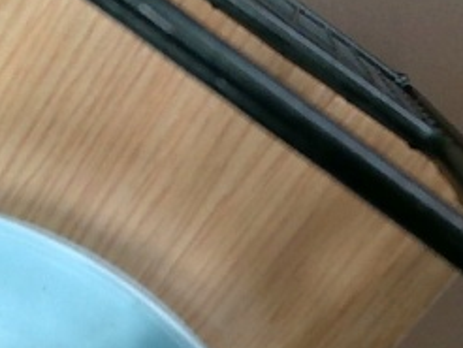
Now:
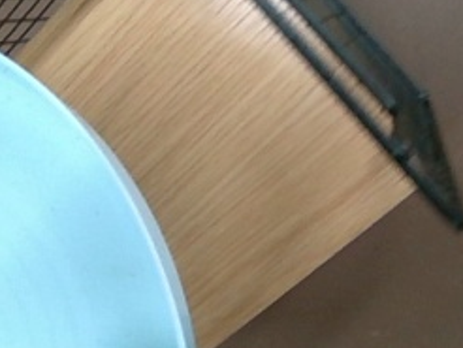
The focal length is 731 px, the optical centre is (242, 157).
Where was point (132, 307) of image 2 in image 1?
moved
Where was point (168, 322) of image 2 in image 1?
moved
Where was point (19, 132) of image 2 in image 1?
moved
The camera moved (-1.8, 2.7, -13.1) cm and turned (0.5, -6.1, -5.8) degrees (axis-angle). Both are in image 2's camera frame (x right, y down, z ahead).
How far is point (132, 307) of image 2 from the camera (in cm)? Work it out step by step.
Match in image 1: it moved, so can't triangulate
Depth by eye ≈ 15.3 cm
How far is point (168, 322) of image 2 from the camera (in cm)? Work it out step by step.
Match in image 1: it moved, so can't triangulate
Depth by eye ≈ 14.9 cm
